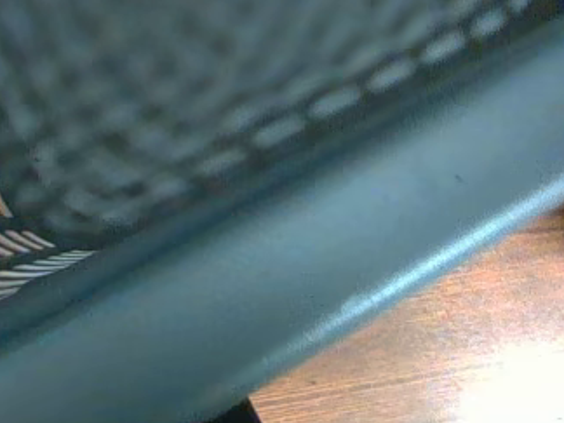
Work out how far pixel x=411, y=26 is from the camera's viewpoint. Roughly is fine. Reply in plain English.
Close to 34 centimetres.
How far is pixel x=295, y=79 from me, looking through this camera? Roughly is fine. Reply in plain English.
Pixel x=295, y=79 sits about 32 centimetres away.
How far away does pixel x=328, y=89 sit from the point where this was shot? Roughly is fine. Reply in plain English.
33 centimetres.
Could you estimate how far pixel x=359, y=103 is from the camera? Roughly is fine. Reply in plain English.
Roughly 33 centimetres.
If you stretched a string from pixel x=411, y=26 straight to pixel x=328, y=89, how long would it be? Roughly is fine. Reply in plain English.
Roughly 7 centimetres.
